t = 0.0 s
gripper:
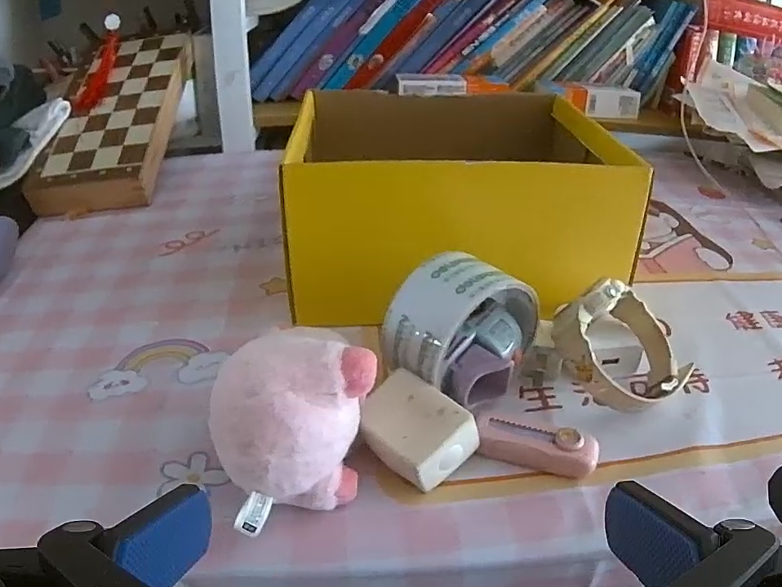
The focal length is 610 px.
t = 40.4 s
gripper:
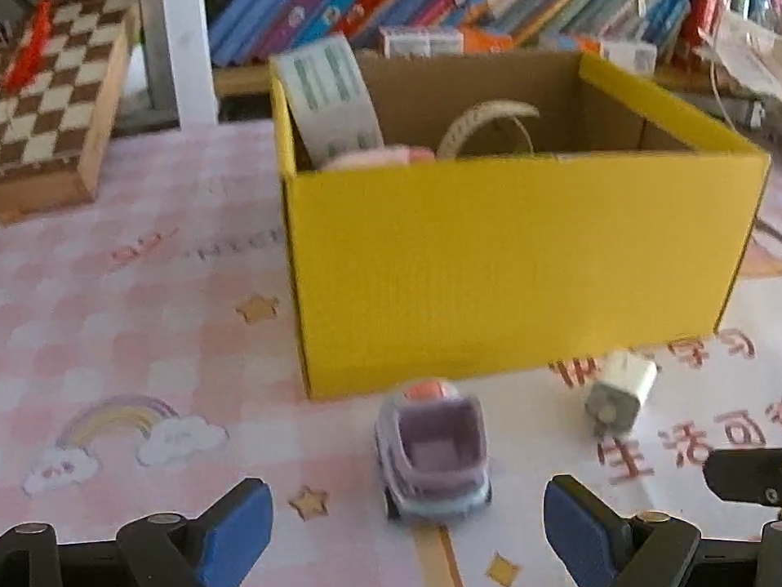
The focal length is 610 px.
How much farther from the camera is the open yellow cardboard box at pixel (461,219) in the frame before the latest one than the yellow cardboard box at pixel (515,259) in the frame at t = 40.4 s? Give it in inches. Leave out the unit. 4.1
